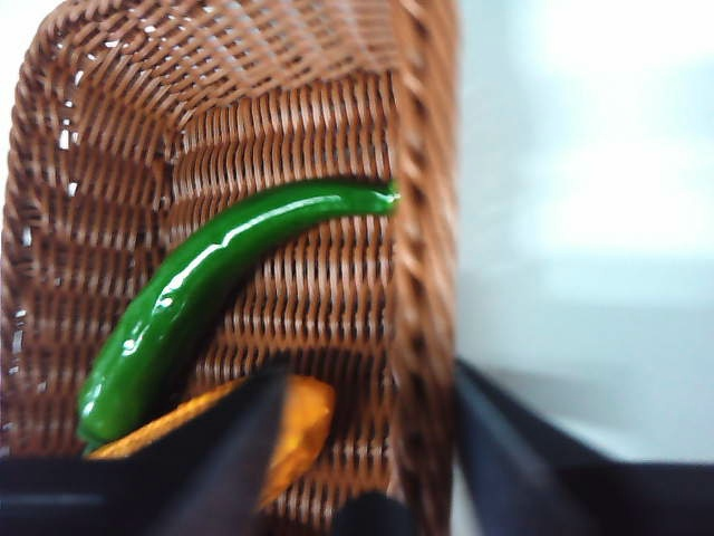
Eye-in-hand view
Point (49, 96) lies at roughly 21.5 cm from the camera.
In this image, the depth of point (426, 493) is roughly 11.4 cm.
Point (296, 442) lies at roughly 15.2 cm from the camera.
